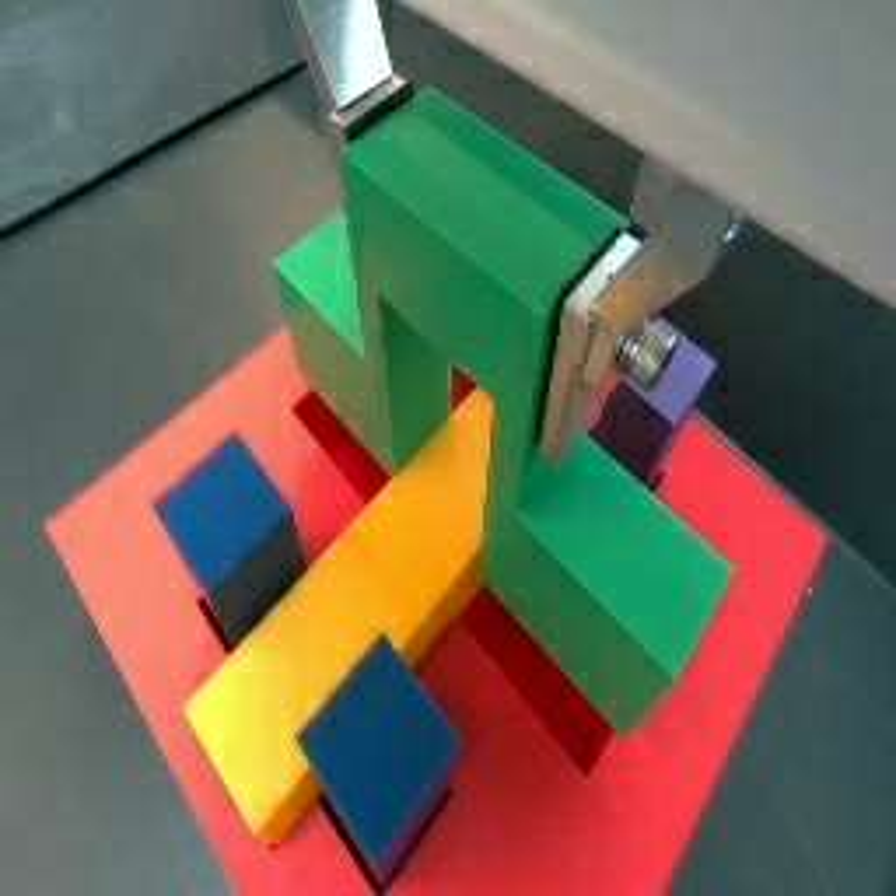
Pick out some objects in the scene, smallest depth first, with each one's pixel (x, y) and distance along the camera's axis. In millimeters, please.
1. blue block: [383, 750], 135 mm
2. blue block: [225, 519], 160 mm
3. red board: [519, 817], 179 mm
4. yellow block: [404, 568], 183 mm
5. purple block: [638, 428], 196 mm

